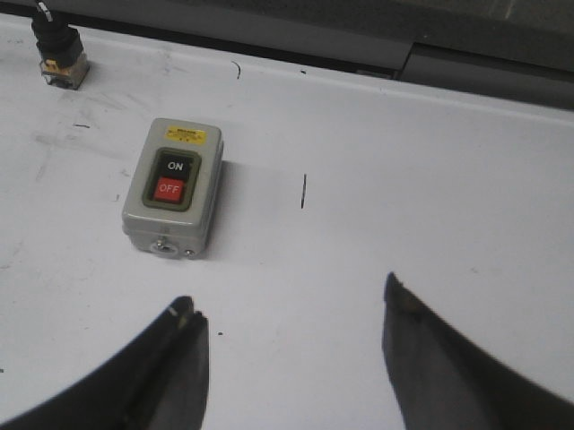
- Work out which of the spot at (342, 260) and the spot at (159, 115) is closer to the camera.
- the spot at (342, 260)
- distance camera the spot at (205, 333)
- 115 millimetres
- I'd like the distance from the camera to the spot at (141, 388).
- 72 millimetres
